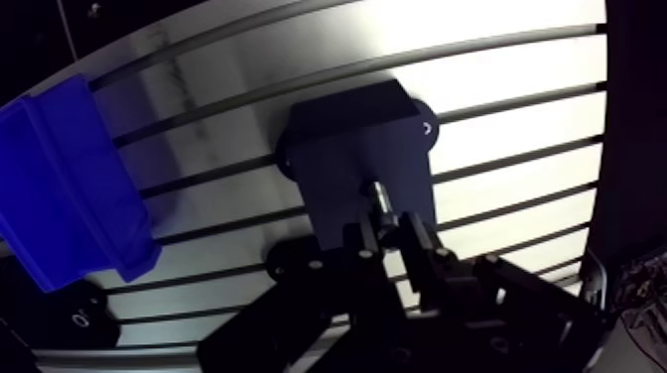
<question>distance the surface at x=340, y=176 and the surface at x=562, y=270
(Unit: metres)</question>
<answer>0.315</answer>
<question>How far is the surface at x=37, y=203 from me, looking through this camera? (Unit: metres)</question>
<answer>0.267</answer>
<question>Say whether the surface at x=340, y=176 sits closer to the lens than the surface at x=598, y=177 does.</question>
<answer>yes</answer>
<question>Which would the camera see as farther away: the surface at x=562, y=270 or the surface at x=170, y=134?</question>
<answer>surface at x=562, y=270</answer>
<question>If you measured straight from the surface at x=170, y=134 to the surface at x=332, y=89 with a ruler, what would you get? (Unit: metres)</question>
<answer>0.124</answer>
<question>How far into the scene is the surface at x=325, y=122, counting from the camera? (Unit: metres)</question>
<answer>0.215</answer>
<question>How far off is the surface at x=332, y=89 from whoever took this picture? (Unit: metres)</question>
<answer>0.253</answer>
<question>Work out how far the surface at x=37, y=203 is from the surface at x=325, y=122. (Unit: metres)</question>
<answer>0.261</answer>
